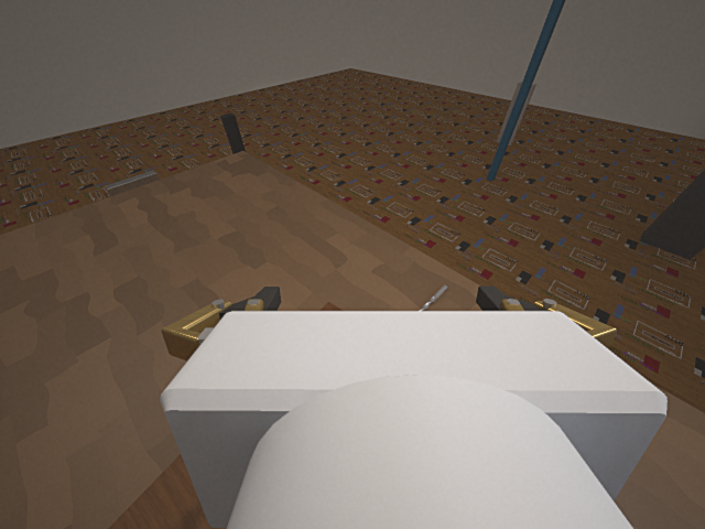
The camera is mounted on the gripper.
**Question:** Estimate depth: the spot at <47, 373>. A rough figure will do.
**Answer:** 0.42 m

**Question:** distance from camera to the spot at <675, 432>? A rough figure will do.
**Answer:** 0.36 m

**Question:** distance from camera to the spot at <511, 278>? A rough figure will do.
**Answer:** 1.51 m

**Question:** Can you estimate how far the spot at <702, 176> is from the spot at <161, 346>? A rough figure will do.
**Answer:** 2.41 m

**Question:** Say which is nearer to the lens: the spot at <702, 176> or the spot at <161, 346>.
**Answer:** the spot at <161, 346>

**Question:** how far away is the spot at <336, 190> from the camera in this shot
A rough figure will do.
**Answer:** 2.18 m

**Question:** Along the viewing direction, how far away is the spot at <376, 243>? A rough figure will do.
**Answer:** 0.62 m

